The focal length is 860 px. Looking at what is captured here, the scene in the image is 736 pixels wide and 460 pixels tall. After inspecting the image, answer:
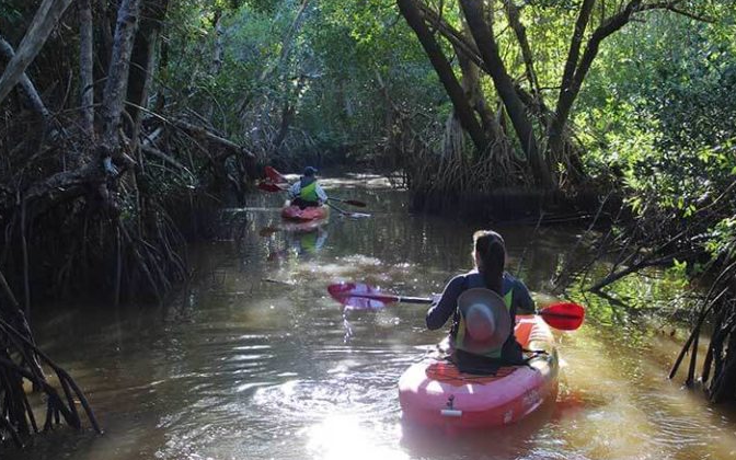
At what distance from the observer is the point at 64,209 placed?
8052 mm

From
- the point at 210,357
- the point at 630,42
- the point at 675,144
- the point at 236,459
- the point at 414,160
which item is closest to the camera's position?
the point at 236,459

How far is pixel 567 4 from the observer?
10835 mm

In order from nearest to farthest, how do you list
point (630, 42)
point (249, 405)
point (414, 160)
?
point (249, 405) < point (414, 160) < point (630, 42)

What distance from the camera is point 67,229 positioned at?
8.15 meters

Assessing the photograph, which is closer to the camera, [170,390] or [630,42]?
[170,390]

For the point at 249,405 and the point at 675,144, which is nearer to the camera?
the point at 249,405

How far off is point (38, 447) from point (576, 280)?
6.46 metres

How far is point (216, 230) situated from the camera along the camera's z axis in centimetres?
1326

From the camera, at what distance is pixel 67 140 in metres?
7.80

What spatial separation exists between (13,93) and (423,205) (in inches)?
348

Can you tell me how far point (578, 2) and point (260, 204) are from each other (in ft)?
33.2

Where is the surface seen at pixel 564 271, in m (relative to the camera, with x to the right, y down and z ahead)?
(2.10, 0.44, 9.13)

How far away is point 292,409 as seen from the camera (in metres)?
5.54

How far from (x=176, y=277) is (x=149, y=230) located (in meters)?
0.61

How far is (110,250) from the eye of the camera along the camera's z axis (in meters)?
8.17

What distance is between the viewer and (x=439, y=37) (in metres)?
17.3

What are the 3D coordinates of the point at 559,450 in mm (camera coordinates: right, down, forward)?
(1078, 1245, 4832)

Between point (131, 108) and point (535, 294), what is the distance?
507cm

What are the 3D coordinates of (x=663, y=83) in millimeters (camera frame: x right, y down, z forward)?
(3117, -1544, 8988)

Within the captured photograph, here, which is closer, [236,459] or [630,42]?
[236,459]

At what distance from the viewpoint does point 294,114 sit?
30.9 metres

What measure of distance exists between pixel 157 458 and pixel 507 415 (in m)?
2.00
